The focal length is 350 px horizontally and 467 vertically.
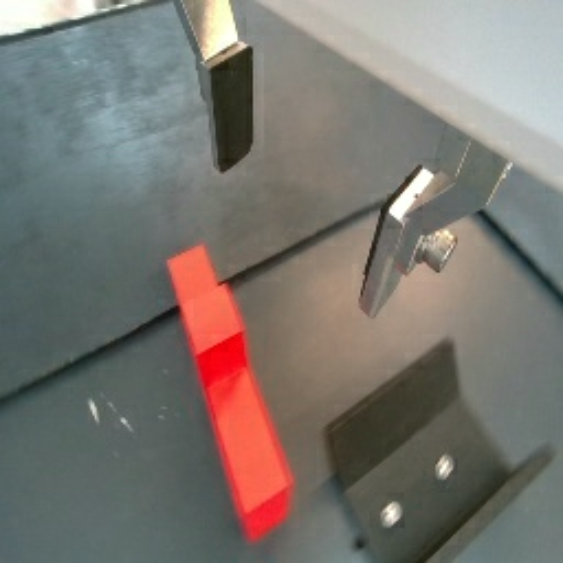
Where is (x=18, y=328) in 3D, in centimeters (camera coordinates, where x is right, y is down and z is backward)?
(-21.2, 2.8, -28.2)

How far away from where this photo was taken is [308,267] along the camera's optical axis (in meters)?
0.36

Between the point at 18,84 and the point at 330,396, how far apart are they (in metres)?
0.32

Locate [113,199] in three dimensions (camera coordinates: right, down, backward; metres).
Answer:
(-0.142, -0.056, -0.302)

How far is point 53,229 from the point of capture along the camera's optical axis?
28.8cm

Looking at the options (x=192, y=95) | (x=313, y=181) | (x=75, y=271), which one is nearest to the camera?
(x=75, y=271)

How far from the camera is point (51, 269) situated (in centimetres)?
28.8

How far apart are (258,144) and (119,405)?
22.0 centimetres

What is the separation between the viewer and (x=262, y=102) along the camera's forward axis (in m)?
0.34

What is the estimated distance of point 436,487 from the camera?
251 millimetres

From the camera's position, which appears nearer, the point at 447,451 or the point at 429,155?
the point at 447,451

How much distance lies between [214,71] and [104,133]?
0.23 metres

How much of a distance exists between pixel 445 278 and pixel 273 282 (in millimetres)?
175

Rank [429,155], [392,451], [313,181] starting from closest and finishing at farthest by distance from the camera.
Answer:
[392,451] → [313,181] → [429,155]

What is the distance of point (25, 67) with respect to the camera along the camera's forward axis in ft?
0.91

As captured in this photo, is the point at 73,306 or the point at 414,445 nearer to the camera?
the point at 414,445

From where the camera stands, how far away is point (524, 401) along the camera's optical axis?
287 mm

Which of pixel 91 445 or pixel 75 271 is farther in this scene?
pixel 75 271

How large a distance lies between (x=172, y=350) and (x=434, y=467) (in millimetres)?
227

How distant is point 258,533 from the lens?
23.1 centimetres

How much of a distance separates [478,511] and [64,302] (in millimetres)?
327

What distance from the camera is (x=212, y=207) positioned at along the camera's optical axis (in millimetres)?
329

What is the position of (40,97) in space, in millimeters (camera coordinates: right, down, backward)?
(-193, -115, -282)
